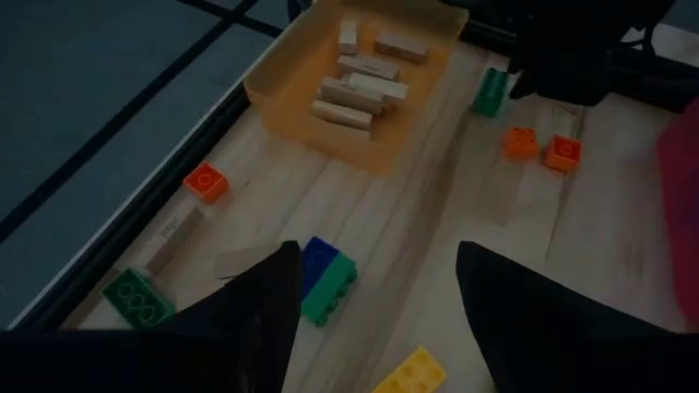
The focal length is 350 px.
| side offset from the jaws to the tan wooden block @ (397,45) (inches; use signs: + is right) | 2.0 |
| the orange tray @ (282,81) horizontal side vs hand | left |
| TCP correction for the yellow block @ (418,376) (inches; count right and up as positive) | (1.8, -7.1) |
| finger alignment to the green brick @ (329,290) (inches; use signs: + is right and up) | (-1.2, -5.0) |
| Vertical gripper aim correction toward the orange tray (wrist cam) | up |
| remaining TCP advance to the tan wooden block @ (397,45) (inches) | 17.1 |
